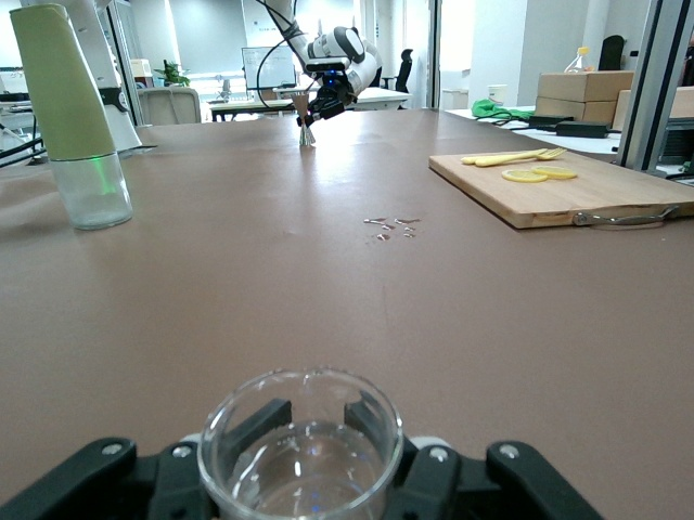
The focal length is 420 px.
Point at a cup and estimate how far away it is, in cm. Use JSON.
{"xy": [301, 444], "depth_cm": 14.9}
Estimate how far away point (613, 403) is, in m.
0.208
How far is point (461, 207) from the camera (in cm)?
51.2
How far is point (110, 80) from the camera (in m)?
0.959
